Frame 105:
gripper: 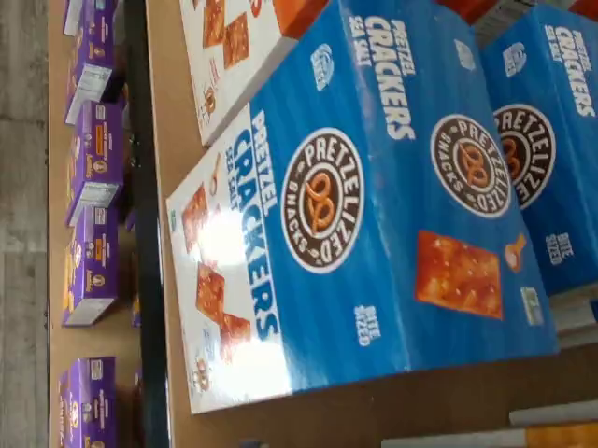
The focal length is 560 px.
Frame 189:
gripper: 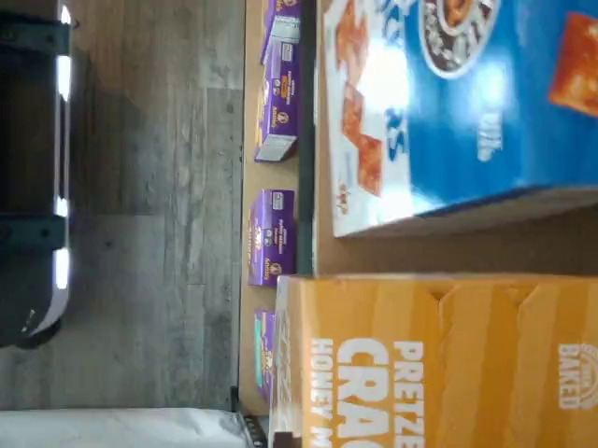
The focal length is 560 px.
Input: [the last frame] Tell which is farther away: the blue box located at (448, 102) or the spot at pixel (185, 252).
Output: spot at pixel (185, 252)
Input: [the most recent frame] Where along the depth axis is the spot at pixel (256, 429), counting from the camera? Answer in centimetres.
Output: 90.3
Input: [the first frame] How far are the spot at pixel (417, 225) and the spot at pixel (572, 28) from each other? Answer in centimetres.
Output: 17.9
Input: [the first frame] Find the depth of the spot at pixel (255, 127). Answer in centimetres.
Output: 27.0
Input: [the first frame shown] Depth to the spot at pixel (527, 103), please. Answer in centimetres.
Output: 28.4
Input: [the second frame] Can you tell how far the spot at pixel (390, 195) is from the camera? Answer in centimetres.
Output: 24.8
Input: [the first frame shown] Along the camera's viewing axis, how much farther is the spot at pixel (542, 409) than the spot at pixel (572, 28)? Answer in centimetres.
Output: 15.8
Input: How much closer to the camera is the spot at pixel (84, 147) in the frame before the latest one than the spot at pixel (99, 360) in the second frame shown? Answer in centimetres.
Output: 15.4
